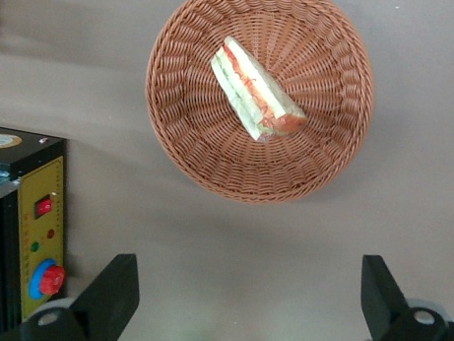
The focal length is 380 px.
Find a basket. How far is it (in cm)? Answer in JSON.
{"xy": [333, 133], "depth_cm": 53.0}
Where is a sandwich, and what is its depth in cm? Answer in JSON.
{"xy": [256, 91], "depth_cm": 43.8}
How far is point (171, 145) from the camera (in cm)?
51.3
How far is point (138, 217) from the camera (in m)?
0.61
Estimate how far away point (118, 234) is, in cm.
61.7
